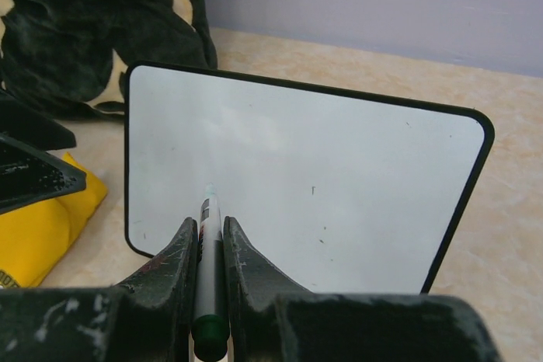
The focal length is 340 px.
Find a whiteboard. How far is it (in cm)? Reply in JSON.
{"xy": [342, 168], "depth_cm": 26.7}
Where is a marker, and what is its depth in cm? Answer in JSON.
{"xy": [209, 313], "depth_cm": 8.9}
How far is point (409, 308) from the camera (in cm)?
3.4
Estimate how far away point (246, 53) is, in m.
0.617
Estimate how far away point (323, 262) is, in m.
0.298
